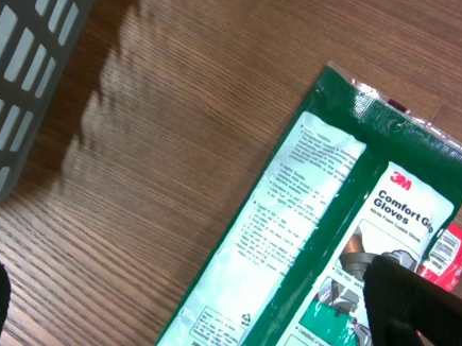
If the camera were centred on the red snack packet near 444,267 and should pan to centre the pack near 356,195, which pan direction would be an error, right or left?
right
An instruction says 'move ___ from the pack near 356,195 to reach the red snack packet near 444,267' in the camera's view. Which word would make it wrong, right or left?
left
